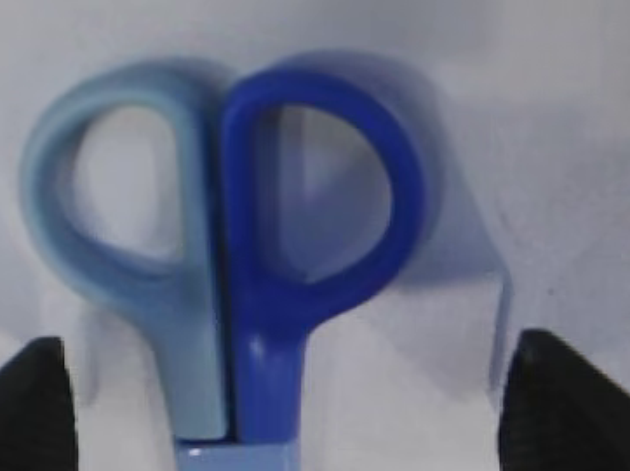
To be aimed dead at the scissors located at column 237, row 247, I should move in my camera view up.
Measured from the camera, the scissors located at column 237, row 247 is 11 centimetres away.
